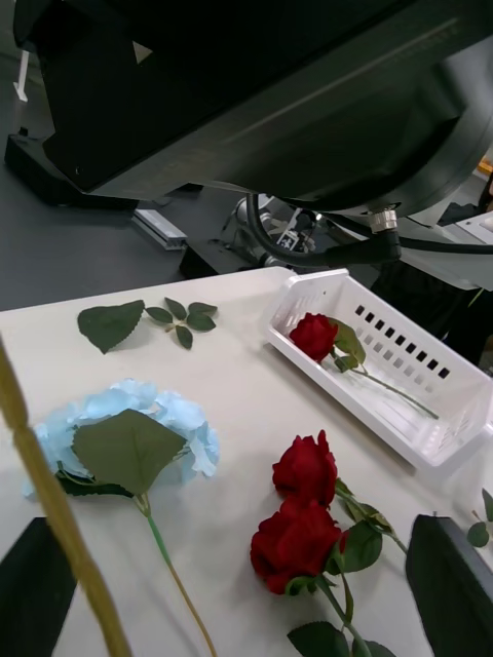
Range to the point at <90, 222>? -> 256.0 cm.
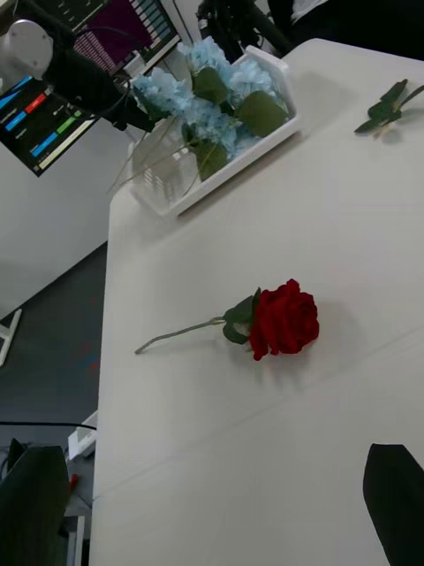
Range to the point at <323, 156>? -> 58.0 cm.
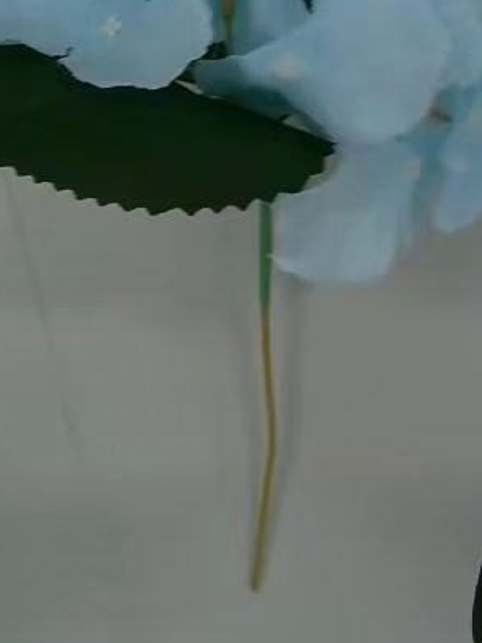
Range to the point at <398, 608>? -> 28.0 cm.
